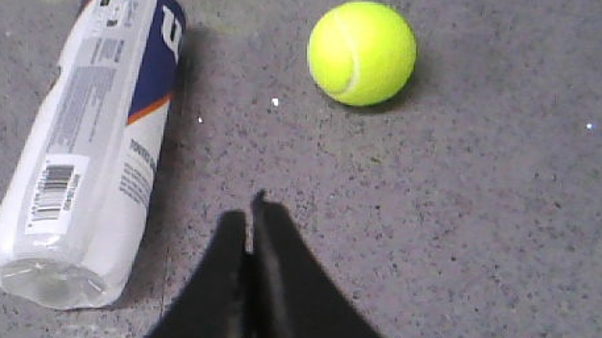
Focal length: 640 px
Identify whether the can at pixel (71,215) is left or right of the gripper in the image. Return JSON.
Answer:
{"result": "left"}
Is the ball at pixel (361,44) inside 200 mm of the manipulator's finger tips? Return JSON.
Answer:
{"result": false}
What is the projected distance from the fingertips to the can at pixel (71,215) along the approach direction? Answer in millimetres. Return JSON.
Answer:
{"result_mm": 169}
